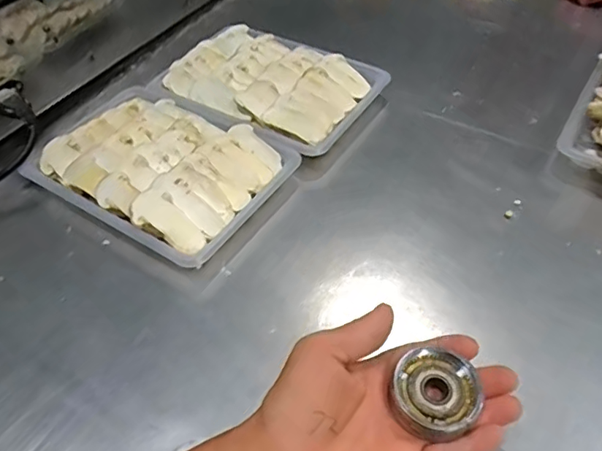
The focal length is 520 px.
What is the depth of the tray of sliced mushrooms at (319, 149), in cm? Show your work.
Opposite edges: (146, 87), (390, 75)
Physical size ≈ 24.9 cm
Apparent size = √((390 - 146)² + (87 - 75)²) = 244 px
Depth = focal length · physical size / apparent size = 520 · 24.9 / 244 = 53.1 cm
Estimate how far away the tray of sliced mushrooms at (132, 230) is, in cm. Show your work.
Opposite edges: (39, 141), (222, 246)
Physical size ≈ 18.5 cm
Apparent size = √((222 - 39)² + (246 - 141)²) = 211 px
Depth = focal length · physical size / apparent size = 520 · 18.5 / 211 = 45.6 cm
